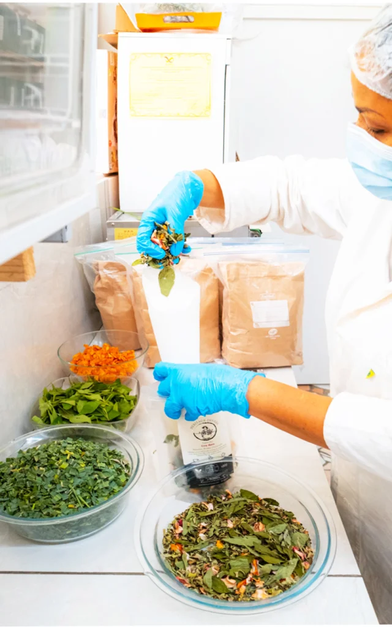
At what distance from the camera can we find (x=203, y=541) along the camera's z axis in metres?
0.89

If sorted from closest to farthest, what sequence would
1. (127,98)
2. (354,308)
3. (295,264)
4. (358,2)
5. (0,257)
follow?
(0,257) < (354,308) < (295,264) < (127,98) < (358,2)

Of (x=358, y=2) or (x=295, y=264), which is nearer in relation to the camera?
(x=295, y=264)

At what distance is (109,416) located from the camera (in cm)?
117

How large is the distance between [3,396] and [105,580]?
46 cm

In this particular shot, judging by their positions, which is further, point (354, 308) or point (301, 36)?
point (301, 36)

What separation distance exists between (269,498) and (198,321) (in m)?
0.41

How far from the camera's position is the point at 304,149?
2.72 m

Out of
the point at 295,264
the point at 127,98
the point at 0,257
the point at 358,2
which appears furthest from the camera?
the point at 358,2

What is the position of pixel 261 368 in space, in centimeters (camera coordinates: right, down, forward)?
(22, 19, 160)

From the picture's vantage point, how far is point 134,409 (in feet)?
3.99

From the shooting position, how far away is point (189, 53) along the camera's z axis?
70.4 inches

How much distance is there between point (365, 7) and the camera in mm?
2572

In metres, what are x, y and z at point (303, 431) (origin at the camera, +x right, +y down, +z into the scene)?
(0.20, 0.22, 0.91)

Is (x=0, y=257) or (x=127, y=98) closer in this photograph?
(x=0, y=257)

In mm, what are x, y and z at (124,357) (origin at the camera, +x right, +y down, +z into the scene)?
(-203, 126, 1368)

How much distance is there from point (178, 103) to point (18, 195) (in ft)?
4.89

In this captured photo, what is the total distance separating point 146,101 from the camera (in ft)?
6.06

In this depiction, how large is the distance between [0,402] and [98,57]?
1430mm

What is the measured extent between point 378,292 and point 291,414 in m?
0.32

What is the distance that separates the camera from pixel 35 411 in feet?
4.12

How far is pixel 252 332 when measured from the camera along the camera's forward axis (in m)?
1.54

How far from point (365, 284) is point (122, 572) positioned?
2.46 feet
